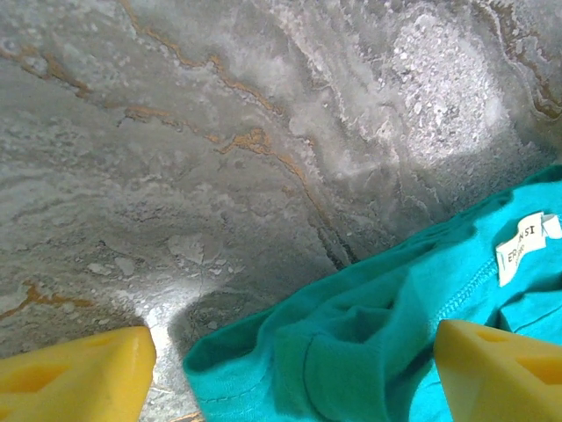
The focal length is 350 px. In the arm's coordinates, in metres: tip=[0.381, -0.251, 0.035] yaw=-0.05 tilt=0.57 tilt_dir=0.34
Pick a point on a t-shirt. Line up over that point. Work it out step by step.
T-shirt: at (340, 352)
Going straight down, the gripper lands at: (290, 341)
Error right in the picture: about 0.003 m
Error up in the picture: about 0.006 m (measured parallel to the ground, though from here the point appears below the landing spot)
Picture right, in the arm's axes = (cos(yaw), sin(yaw)) = (cos(-0.05), sin(-0.05)) = (0.999, -0.050)
Picture up, in the arm's axes = (-sin(yaw), cos(yaw)) = (0.050, 0.999)
Move = error right * picture right + error up * picture up = 0.003 * (0.999, -0.050) + 0.006 * (0.050, 0.999) = (0.003, 0.006) m
New position = tip + move = (0.381, -0.251) + (0.003, 0.006) = (0.384, -0.245) m
Length of the move = sqrt(0.003^2 + 0.006^2) = 0.007 m
Lined up to begin with (within 0.02 m)? 0.007 < 0.02, so yes
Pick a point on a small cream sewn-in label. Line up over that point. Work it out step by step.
Small cream sewn-in label: at (536, 228)
Going straight down, the gripper lands at: (290, 341)
Error right in the picture: about 0.113 m
Error up in the picture: about 0.015 m
Picture right, in the arm's axes = (cos(yaw), sin(yaw)) = (cos(-0.05), sin(-0.05)) = (0.999, -0.050)
Picture up, in the arm's axes = (-sin(yaw), cos(yaw)) = (0.050, 0.999)
Move = error right * picture right + error up * picture up = 0.113 * (0.999, -0.050) + 0.015 * (0.050, 0.999) = (0.114, 0.009) m
New position = tip + move = (0.381, -0.251) + (0.114, 0.009) = (0.495, -0.242) m
Length of the move = sqrt(0.114^2 + 0.009^2) = 0.114 m
Lined up to begin with (within 0.02 m)? 0.114 >= 0.02, so no
